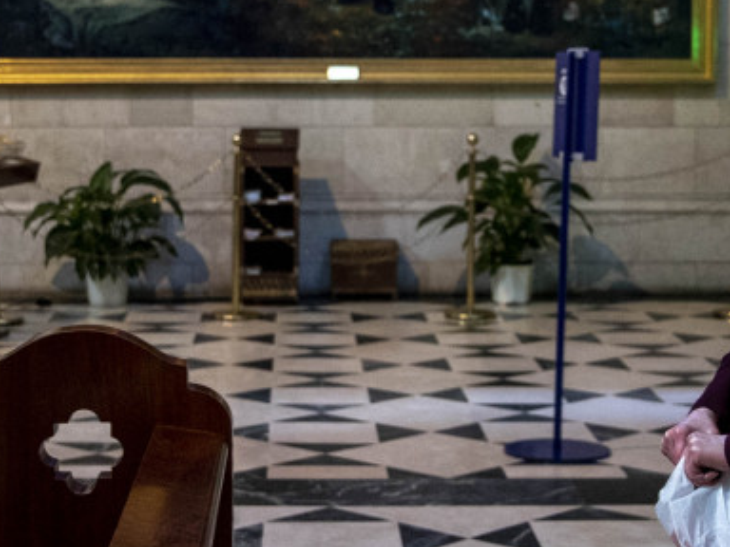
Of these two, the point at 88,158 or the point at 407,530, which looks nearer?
the point at 407,530

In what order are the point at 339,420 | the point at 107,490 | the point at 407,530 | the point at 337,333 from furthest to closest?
the point at 337,333 → the point at 339,420 → the point at 407,530 → the point at 107,490

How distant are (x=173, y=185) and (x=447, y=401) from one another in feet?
14.8

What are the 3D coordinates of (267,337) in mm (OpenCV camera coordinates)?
(-583, 379, 11099)

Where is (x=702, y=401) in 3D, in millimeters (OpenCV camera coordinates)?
(588, 224, 3257)

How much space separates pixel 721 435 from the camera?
2996mm

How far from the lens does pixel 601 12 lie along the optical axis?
42.4ft

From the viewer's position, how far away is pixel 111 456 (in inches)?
297

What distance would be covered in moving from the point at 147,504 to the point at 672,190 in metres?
10.5

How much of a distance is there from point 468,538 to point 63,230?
21.2 ft

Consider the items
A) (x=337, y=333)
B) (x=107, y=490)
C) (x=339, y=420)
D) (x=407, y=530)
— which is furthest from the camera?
(x=337, y=333)

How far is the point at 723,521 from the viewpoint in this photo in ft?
9.79

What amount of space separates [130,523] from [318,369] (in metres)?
7.08

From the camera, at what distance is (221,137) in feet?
42.3

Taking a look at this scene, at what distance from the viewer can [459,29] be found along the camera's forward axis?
1288 cm

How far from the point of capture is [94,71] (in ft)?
41.7

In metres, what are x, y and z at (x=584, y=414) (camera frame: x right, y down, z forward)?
(1.01, 0.66, 8.63)

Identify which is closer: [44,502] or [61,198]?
[44,502]

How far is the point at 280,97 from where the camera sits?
42.4 feet

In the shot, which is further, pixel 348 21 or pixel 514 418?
pixel 348 21

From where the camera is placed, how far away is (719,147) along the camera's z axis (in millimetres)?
13031

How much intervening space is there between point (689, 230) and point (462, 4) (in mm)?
2232

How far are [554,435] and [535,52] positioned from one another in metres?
5.43
